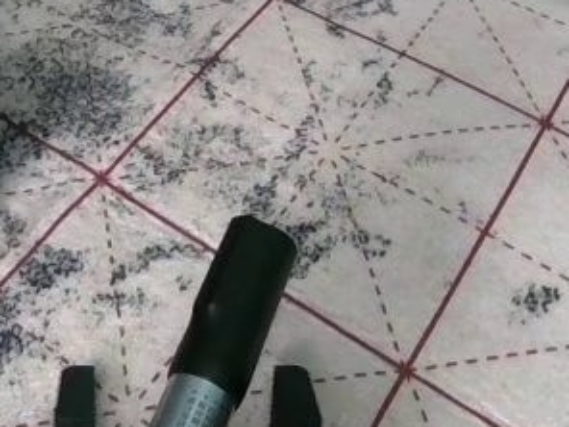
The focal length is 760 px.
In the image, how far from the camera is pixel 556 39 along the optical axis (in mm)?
272

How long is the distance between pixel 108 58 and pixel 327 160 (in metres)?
0.08

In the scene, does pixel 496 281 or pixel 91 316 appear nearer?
pixel 91 316

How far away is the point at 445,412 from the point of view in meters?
0.19

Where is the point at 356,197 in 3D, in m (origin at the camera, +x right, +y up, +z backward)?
(0.020, 0.005, -0.224)

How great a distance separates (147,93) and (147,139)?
1.9 cm

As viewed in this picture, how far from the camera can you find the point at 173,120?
0.765ft

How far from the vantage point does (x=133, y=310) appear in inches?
7.71

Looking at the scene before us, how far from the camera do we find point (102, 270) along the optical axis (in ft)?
0.66

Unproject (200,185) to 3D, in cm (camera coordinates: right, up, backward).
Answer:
(-2.5, 0.8, -22.0)

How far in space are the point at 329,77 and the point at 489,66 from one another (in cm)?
5.3

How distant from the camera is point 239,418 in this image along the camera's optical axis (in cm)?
18.5

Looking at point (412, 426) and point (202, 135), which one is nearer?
point (412, 426)

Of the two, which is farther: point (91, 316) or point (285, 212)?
point (285, 212)

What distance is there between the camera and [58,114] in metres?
0.23

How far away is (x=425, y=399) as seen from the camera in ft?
0.64

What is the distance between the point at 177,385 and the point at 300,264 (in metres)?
0.05
